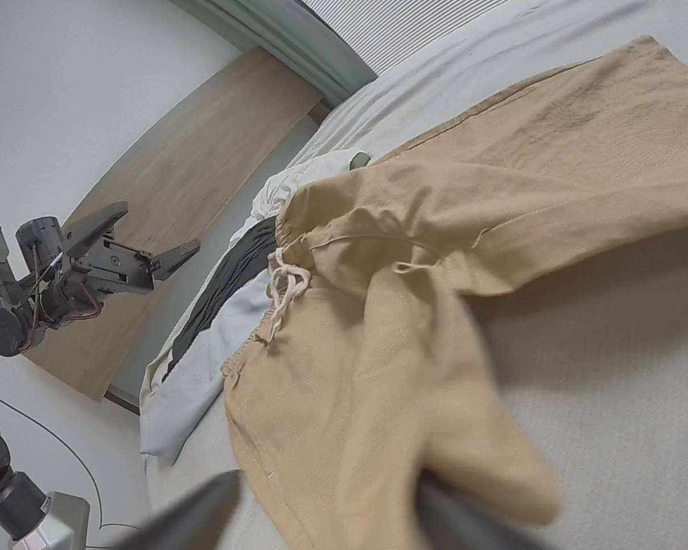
Does point <308, 166> or point <320, 370> sit farther from the camera? Answer in JSON.
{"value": "point <308, 166>"}

Does point <177, 306> or point <297, 490> sit farther from the camera? Answer in JSON.
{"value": "point <177, 306>"}

Does point <302, 226> or point <278, 225> sit farther from the camera? Answer in JSON.
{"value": "point <278, 225>"}

